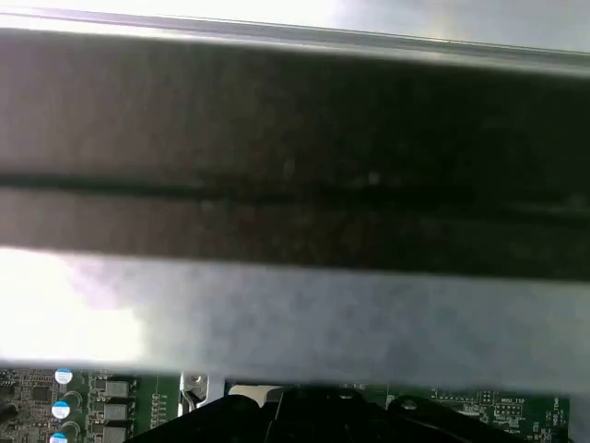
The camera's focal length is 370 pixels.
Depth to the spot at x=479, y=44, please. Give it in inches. 7.3 in
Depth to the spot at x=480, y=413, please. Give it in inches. 6.8 in
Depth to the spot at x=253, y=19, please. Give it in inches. 7.2 in
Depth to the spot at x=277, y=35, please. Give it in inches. 7.3 in
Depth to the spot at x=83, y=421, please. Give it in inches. 6.6 in
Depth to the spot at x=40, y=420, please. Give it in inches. 6.6 in
